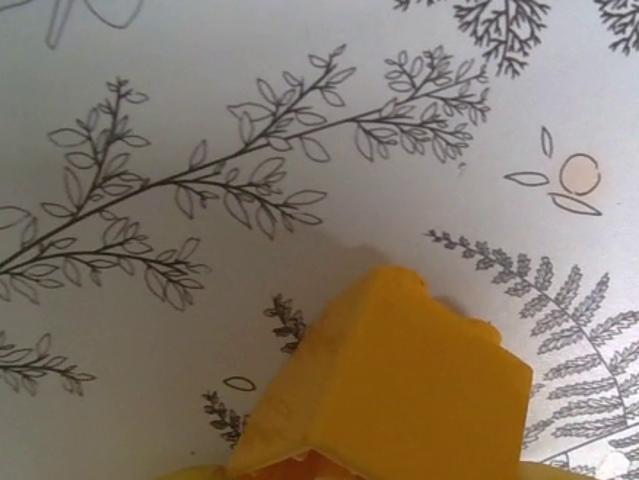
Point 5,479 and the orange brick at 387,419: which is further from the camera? Point 5,479, it's more distant.
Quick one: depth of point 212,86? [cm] About 8.8 cm.
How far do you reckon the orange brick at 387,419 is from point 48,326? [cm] Roughly 5.6 cm in a straight line.
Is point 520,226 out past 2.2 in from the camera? yep
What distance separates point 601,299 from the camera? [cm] It's 10.0 cm away.
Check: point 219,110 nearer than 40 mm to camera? nope
